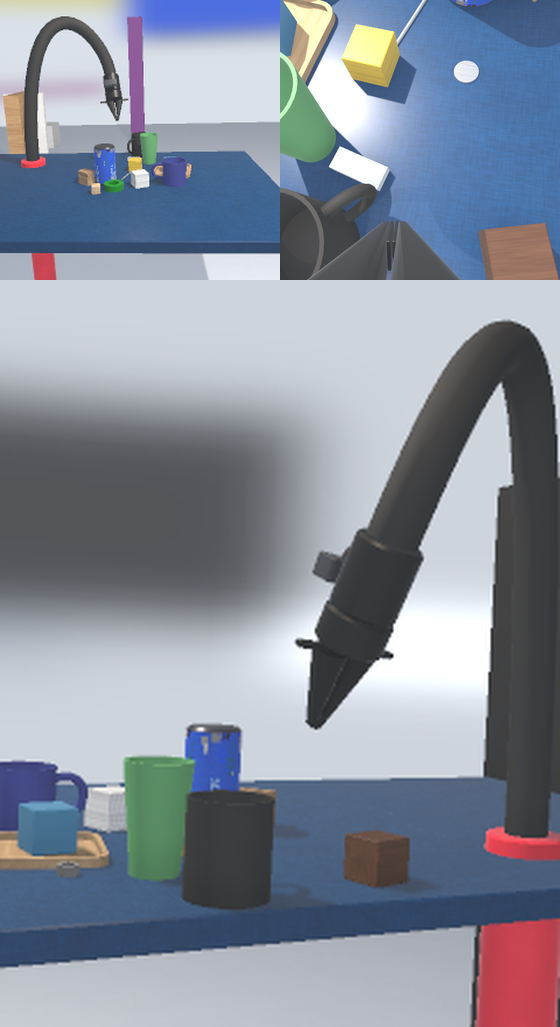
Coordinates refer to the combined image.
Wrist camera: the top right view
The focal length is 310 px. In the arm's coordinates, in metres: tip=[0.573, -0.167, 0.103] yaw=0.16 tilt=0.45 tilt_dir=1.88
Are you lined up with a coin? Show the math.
Coin: pixel (466, 72)
Where the gripper would land: (420, 237)
Gap right in the picture ≈ 0.053 m
Gap up in the picture ≈ 0.162 m
Picture right, in the arm's axes = (cos(yaw), sin(yaw)) = (cos(0.16), sin(0.16)) = (0.987, 0.159)
Picture up, in the arm's axes = (-sin(yaw), cos(yaw)) = (-0.159, 0.987)
Move = gap right × picture right + gap up × picture up = 0.053 × (0.987, 0.159) + 0.162 × (-0.159, 0.987) = (0.027, 0.168) m
Goal = tip + move = (0.573, -0.167) + (0.027, 0.168) = (0.600, 0.001) m
Length of the move = √(0.027² + 0.168²) = 0.170 m
Lined up (within 0.02 m)? 0.170 ≥ 0.02, so no
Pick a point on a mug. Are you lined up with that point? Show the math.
Mug: pixel (285, 234)
Where the gripper would land: (420, 237)
Gap right in the picture ≈ -0.125 m
Gap up in the picture ≈ 0.006 m
Picture right, in the arm's axes = (cos(yaw), sin(yaw)) = (cos(0.16), sin(0.16)) = (0.987, 0.159)
Picture up, in the arm's axes = (-sin(yaw), cos(yaw)) = (-0.159, 0.987)
Move = gap right × picture right + gap up × picture up = -0.125 × (0.987, 0.159) + 0.006 × (-0.159, 0.987) = (-0.124, -0.014) m
Goal = tip + move = (0.573, -0.167) + (-0.124, -0.014) = (0.449, -0.181) m
Length of the move = √((-0.124)² + (-0.014)²) = 0.125 m
Lined up (within 0.02 m)? 0.125 ≥ 0.02, so no
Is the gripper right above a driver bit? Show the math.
Driver bit: pixel (410, 21)
Where the gripper would land: (420, 237)
Gap right in the picture ≈ -0.002 m
Gap up in the picture ≈ 0.229 m
Picture right, in the arm's axes = (cos(yaw), sin(yaw)) = (cos(0.16), sin(0.16)) = (0.987, 0.159)
Picture up, in the arm's axes = (-sin(yaw), cos(yaw)) = (-0.159, 0.987)
Move = gap right × picture right + gap up × picture up = -0.002 × (0.987, 0.159) + 0.229 × (-0.159, 0.987) = (-0.038, 0.226) m
Goal = tip + move = (0.573, -0.167) + (-0.038, 0.226) = (0.535, 0.059) m
Length of the move = √((-0.038)² + 0.226²) = 0.229 m
Lined up (within 0.02 m)? 0.229 ≥ 0.02, so no
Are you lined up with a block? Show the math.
Block: pixel (359, 168)
Where the gripper would land: (420, 237)
Gap right in the picture ≈ -0.054 m
Gap up in the picture ≈ 0.063 m
Picture right, in the arm's axes = (cos(yaw), sin(yaw)) = (cos(0.16), sin(0.16)) = (0.987, 0.159)
Picture up, in the arm's axes = (-sin(yaw), cos(yaw)) = (-0.159, 0.987)
Move = gap right × picture right + gap up × picture up = -0.054 × (0.987, 0.159) + 0.063 × (-0.159, 0.987) = (-0.063, 0.054) m
Goal = tip + move = (0.573, -0.167) + (-0.063, 0.054) = (0.510, -0.113) m
Length of the move = √((-0.063)² + 0.054²) = 0.083 m
Lined up (within 0.02 m)? 0.083 ≥ 0.02, so no
